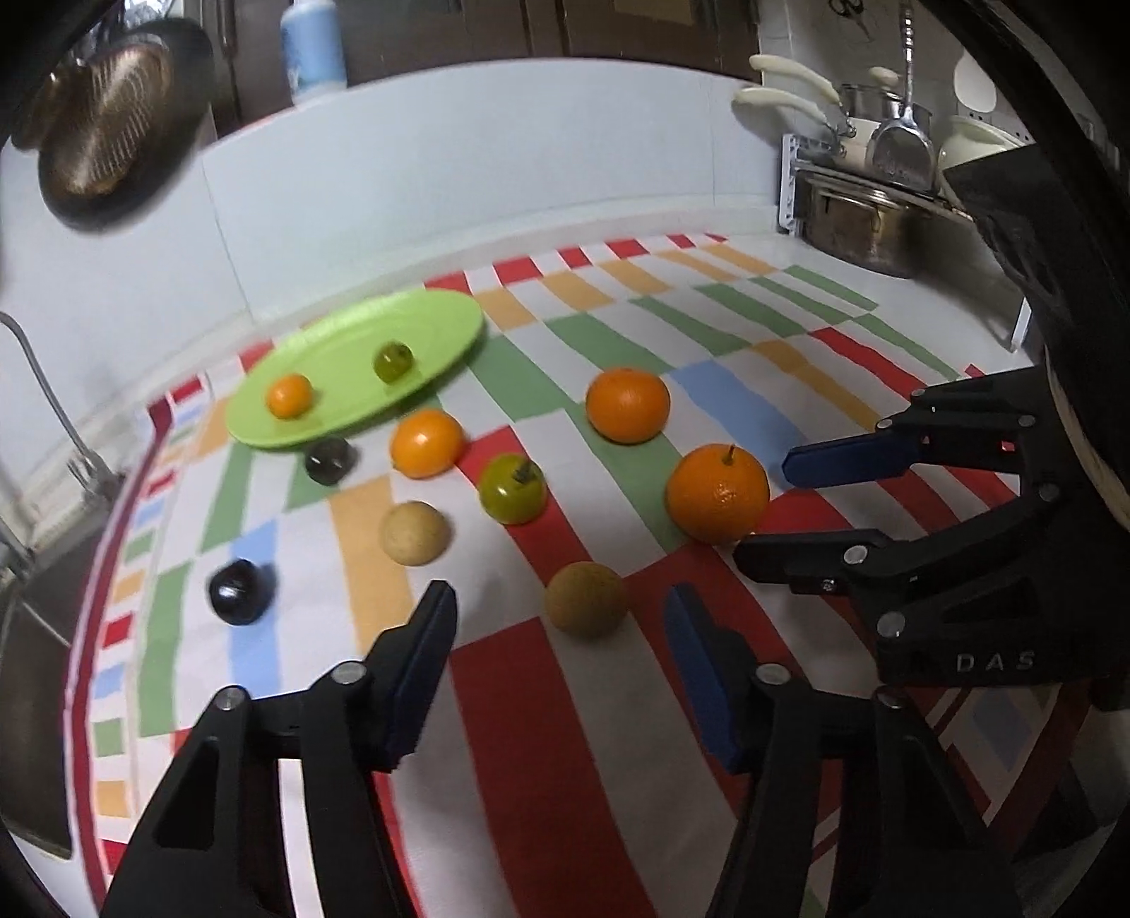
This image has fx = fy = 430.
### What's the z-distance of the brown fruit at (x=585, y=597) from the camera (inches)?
The range from the camera to the brown fruit at (x=585, y=597) is 5.3 inches.

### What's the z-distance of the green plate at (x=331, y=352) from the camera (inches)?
The range from the camera to the green plate at (x=331, y=352) is 13.0 inches.

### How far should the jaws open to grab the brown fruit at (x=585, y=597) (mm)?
The physical width of the brown fruit at (x=585, y=597) comes out to 28 millimeters.

